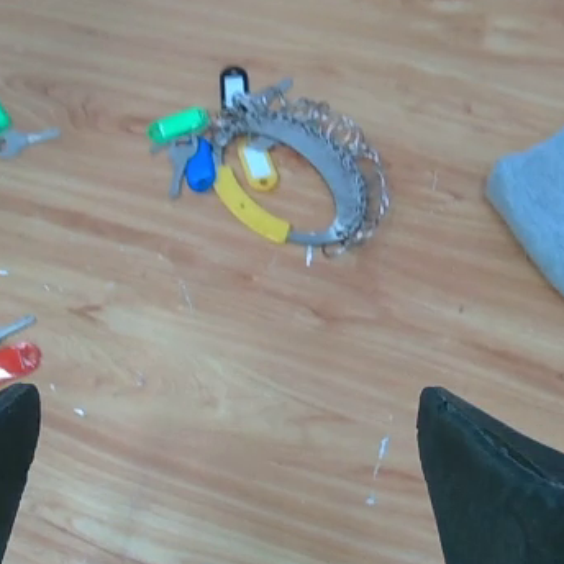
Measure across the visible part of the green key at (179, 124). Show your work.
Actual size ≈ 4.8 cm
Edges: (148, 135), (207, 115)
Size in pixels = √((207 − 148)² + (135 − 115)²) = 62 px
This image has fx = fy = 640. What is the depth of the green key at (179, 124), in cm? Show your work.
Depth = focal length × actual size / size in pixels = 640 × 4.8 / 62 = 49.5 cm
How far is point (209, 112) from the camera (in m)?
0.496
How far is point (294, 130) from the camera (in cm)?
47.5
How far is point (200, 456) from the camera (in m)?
0.388
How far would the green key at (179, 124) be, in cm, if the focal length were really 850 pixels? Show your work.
Depth = focal length × actual size / size in pixels = 850 × 4.8 / 62 = 65.8 cm
